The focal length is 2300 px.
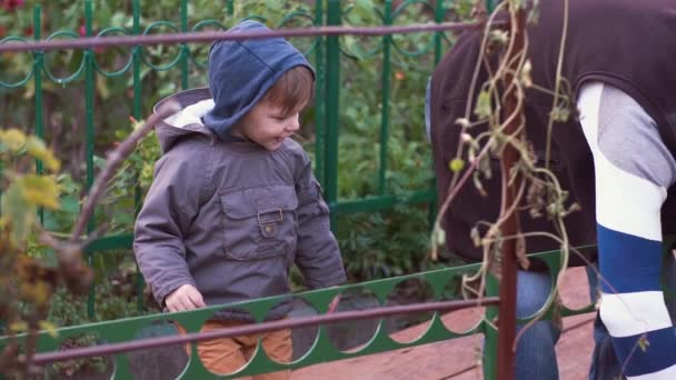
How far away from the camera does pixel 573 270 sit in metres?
8.07

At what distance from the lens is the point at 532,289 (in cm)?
506

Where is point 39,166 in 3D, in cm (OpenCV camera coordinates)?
(-90, -7, 695)

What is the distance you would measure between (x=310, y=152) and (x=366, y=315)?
5228 millimetres

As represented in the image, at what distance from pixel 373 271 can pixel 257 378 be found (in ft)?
8.59

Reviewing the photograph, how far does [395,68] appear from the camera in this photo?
9.01 meters

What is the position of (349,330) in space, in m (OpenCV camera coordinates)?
(0.04, 0.49, 7.99)

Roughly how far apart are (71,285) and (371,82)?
257 inches

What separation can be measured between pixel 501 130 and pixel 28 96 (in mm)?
6016

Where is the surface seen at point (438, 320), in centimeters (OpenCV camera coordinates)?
(19, 24, 427)

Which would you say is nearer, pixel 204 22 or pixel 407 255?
pixel 204 22

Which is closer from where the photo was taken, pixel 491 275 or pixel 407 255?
pixel 491 275

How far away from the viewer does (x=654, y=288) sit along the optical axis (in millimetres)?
4384

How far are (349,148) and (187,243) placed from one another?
341 centimetres

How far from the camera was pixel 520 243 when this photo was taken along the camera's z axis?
3.30 m

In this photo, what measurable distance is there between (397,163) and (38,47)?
5.60 m

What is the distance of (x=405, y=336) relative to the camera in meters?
7.36

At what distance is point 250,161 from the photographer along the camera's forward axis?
5.49m

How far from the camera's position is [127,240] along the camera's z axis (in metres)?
7.16

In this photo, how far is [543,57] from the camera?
15.4 ft

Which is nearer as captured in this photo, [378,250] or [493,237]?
[493,237]

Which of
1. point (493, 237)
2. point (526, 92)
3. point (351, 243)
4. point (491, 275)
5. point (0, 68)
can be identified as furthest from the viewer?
point (0, 68)

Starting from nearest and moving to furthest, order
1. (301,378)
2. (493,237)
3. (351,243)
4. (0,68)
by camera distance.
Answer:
(493,237), (301,378), (351,243), (0,68)
